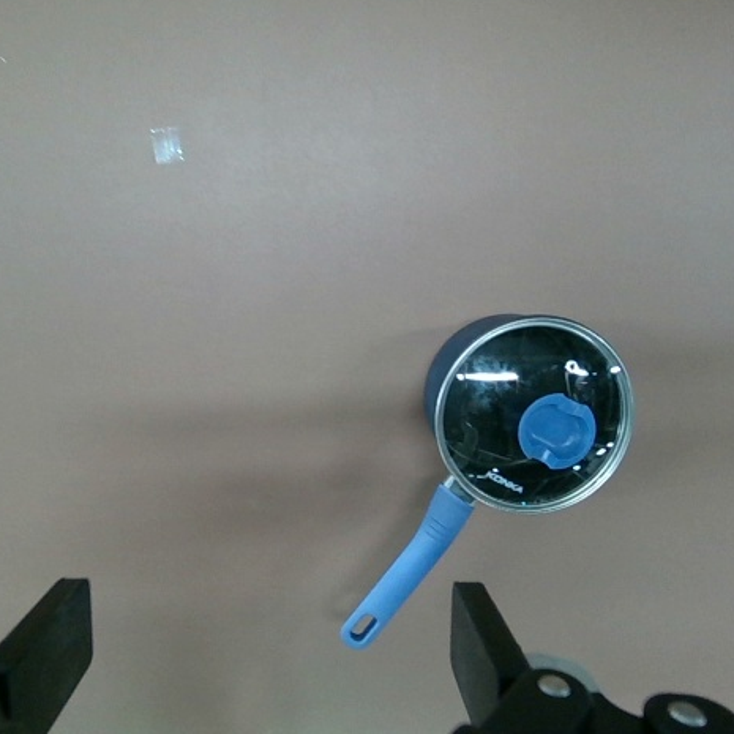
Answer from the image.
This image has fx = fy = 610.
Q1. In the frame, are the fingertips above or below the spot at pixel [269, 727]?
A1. above

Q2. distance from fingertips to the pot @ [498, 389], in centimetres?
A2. 38.1

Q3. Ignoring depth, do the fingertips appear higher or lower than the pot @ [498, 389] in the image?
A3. lower

